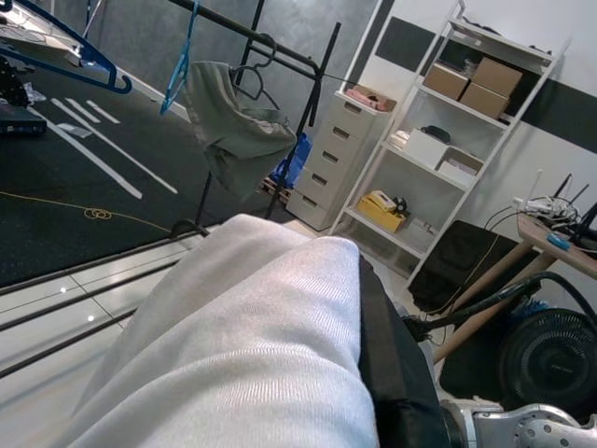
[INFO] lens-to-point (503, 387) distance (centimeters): 114
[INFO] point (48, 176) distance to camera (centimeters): 144
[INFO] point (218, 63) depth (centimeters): 98
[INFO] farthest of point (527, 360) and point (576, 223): point (576, 223)
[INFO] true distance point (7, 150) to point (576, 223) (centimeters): 217
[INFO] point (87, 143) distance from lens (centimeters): 178
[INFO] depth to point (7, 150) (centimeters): 145
